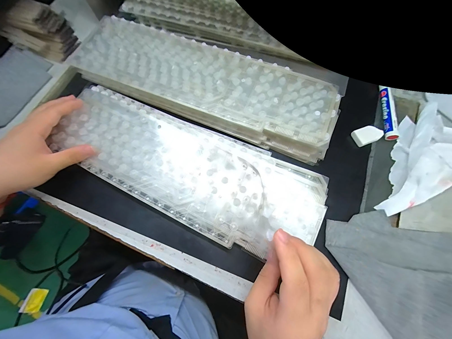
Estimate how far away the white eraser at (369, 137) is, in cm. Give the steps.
Edges: (354, 141), (383, 130)
Actual size ≈ 4.8 cm
Size in pixels = √((383 − 354)² + (141 − 130)²) = 31 px
Focal length ≈ 190 px
Distance = focal length × actual size / size in pixels = 190 × 4.8 / 31 = 29.4 cm
